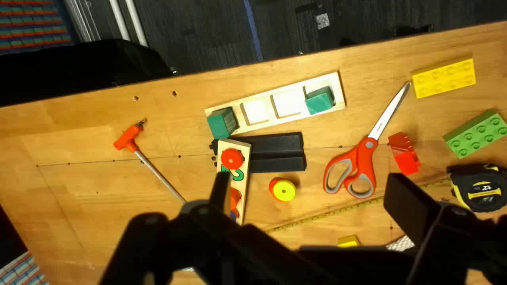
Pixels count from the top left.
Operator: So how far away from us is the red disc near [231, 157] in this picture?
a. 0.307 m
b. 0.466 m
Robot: b
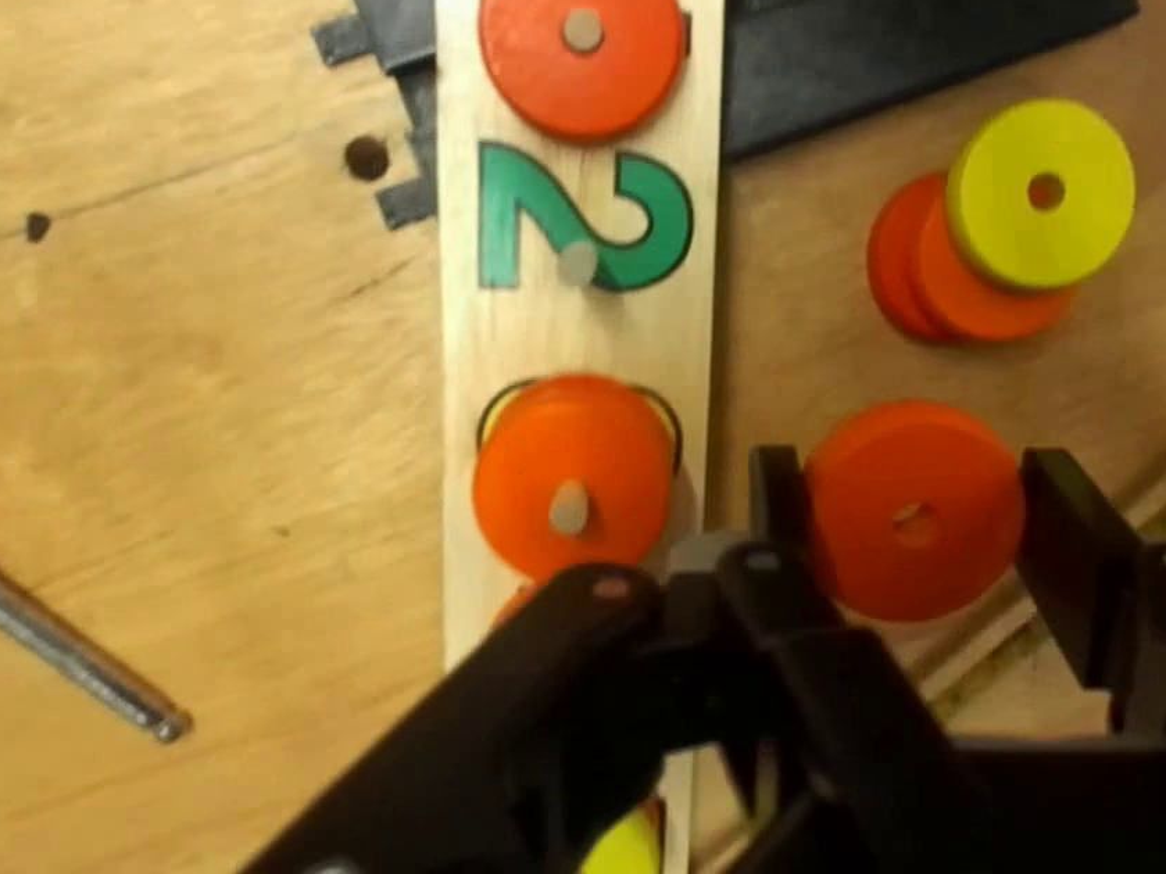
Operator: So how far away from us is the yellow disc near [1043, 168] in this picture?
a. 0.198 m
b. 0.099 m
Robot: a
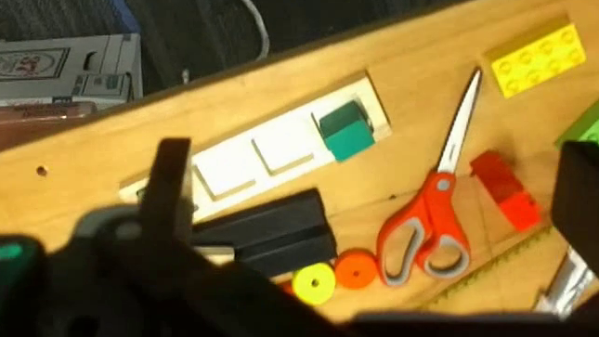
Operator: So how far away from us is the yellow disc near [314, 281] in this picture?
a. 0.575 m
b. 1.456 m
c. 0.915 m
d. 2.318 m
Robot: a
